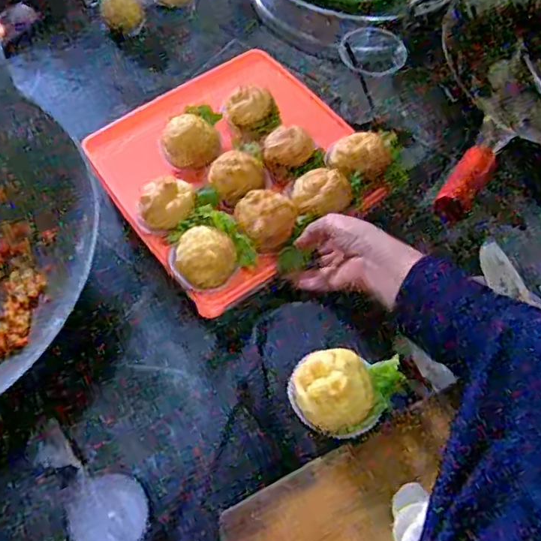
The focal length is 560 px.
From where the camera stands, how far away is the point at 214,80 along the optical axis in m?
0.712

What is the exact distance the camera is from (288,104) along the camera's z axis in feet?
2.377

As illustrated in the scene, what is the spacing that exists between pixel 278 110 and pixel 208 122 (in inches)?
3.46

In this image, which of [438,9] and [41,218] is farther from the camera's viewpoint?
[438,9]

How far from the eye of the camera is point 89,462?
575mm

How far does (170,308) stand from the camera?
66.9 centimetres

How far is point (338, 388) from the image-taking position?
0.464 meters

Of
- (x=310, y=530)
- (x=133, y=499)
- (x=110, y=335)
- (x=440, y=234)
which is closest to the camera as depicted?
(x=310, y=530)

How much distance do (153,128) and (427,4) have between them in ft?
1.401

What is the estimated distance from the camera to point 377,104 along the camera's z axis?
816mm

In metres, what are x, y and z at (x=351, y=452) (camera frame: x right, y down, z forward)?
(0.066, 0.148, 0.483)

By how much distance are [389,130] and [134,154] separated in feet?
1.246

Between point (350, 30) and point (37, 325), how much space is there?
22.84 inches

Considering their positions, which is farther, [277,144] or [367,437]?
[277,144]

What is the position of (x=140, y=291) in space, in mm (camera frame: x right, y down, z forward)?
(-152, 23, 664)

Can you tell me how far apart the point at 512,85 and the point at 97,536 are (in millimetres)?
722

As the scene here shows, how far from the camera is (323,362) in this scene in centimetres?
47.1

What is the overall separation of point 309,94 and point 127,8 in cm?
40.2

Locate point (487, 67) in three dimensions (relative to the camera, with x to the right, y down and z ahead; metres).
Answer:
(0.306, -0.286, 0.770)

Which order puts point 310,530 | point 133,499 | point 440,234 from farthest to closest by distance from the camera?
point 440,234 → point 133,499 → point 310,530

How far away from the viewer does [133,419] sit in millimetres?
613

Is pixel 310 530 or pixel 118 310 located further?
pixel 118 310

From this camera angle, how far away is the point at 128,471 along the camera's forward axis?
583 millimetres
